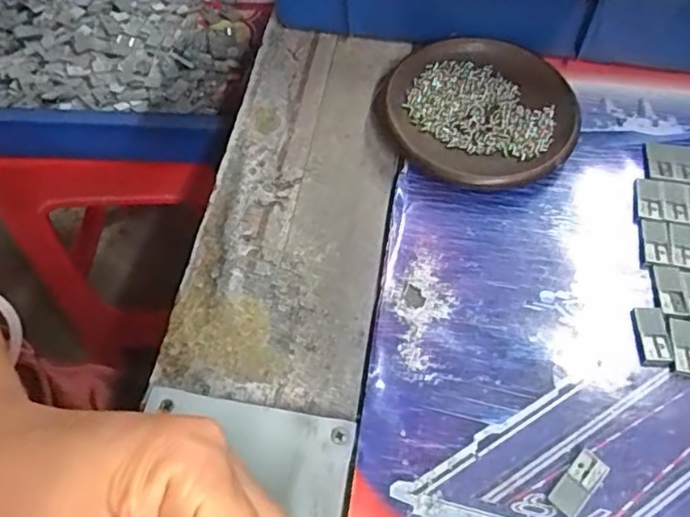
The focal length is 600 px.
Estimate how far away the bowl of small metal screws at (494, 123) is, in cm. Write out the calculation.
Edge pixels: (384, 113), (581, 114)
True size ≈ 11.7 cm
Size in pixels = √((581 - 384)² + (114 - 113)²) = 197 px
Depth = focal length × true size / size in pixels = 600 × 11.7 / 197 = 35.6 cm
